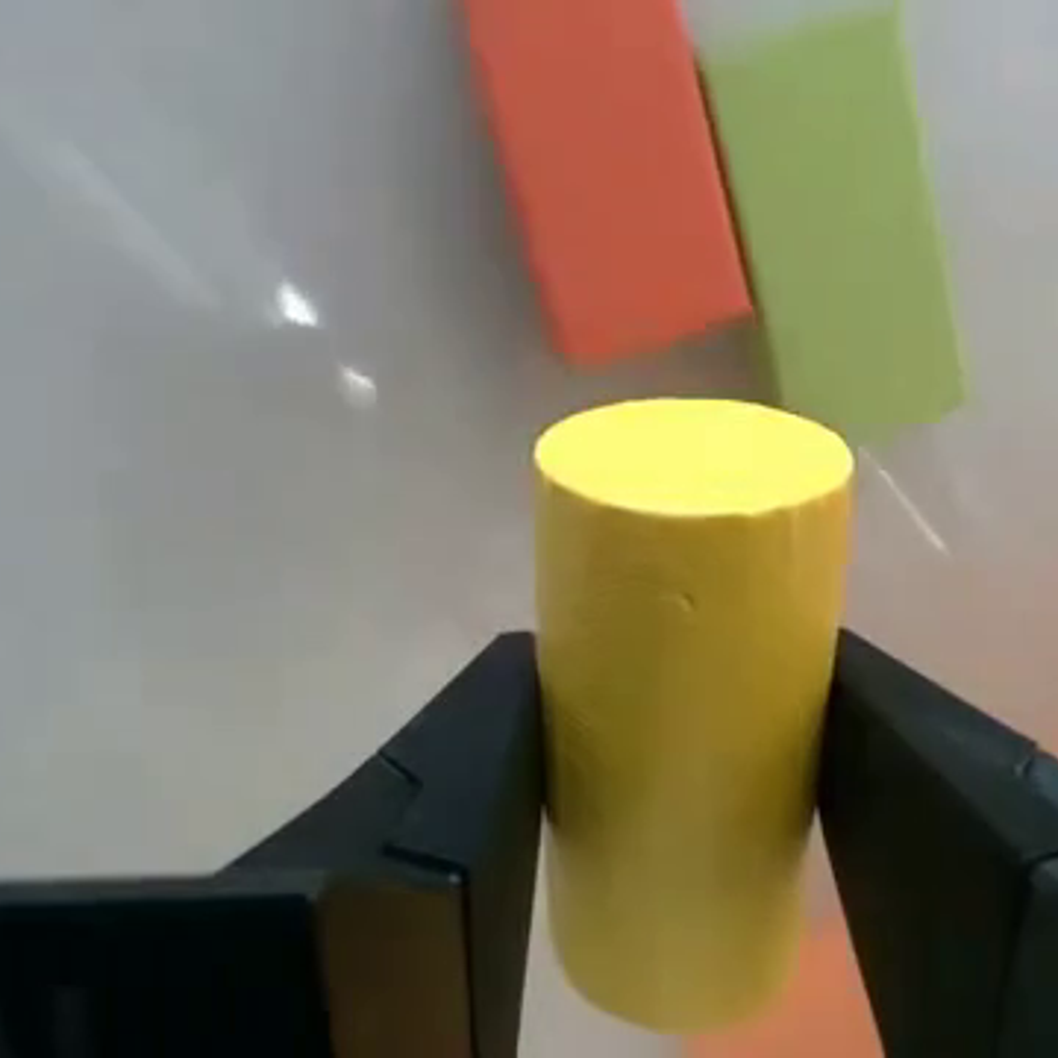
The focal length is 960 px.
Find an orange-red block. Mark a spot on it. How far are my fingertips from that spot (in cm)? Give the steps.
Where the fingertips would meet: at (698, 682), depth: about 10.9 cm
Orange-red block: at (606, 177), depth: about 13.9 cm
Forward = object depth - fingertip depth = 13.9 - 10.9 = 3.0 cm
Right of the fingertips: about -1.0 cm
Down from the fingertips: about -6.8 cm
Total distance = sqrt(forward^2 + right^2 + down^2) = sqrt(3.0^2 + (-1.0)^2 + (-6.8)^2) = 7.5 cm
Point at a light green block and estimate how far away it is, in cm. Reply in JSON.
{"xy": [847, 218], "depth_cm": 14.2}
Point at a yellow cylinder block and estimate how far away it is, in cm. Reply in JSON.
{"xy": [692, 621], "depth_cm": 8.0}
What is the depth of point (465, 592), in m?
0.167
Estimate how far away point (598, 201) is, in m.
0.139
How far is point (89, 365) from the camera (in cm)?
15.2
